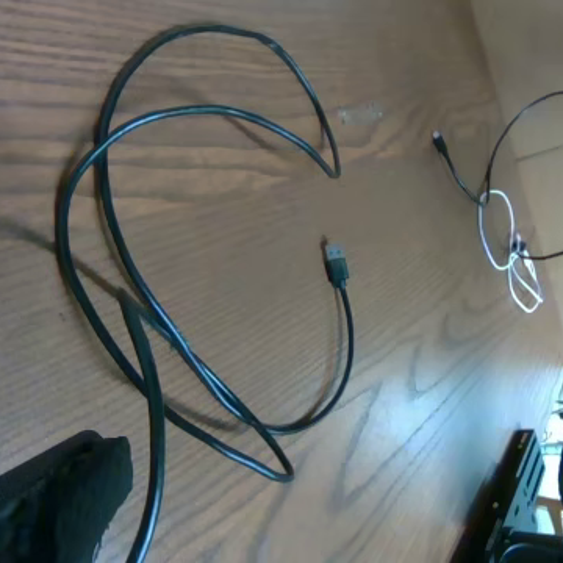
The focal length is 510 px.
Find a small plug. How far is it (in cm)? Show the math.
Location: (337, 268)
Edge pixels: (331, 245), (342, 289)
Apparent size = sqrt((342 - 331)**2 + (289 - 245)**2) = 45 px
Real size ~ 3.6 cm
Distance = focal length * real size / apparent size = 510 * 3.6 / 45 = 40.8 cm
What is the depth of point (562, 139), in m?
0.862
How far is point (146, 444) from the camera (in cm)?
25.3
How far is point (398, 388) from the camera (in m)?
0.452
